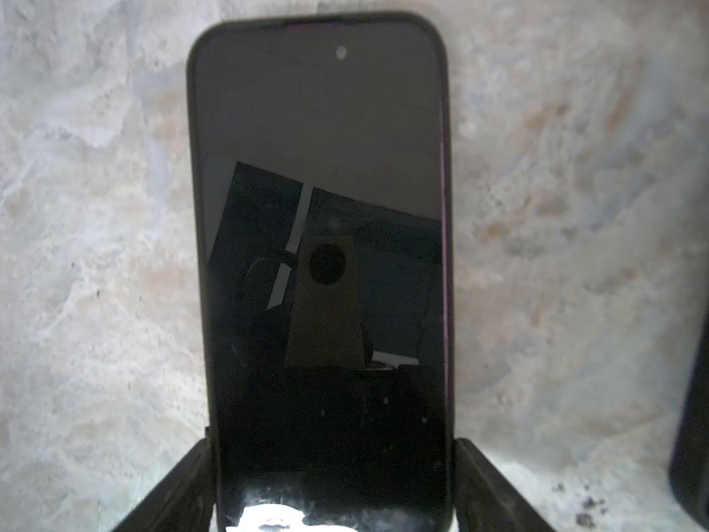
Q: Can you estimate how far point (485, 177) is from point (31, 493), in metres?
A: 0.245
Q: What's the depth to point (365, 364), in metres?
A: 0.091
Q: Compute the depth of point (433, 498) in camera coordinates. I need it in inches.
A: 3.7
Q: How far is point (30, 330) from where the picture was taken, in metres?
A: 0.121
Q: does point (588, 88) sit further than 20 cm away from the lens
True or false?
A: false
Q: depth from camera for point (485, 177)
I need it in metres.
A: 0.101
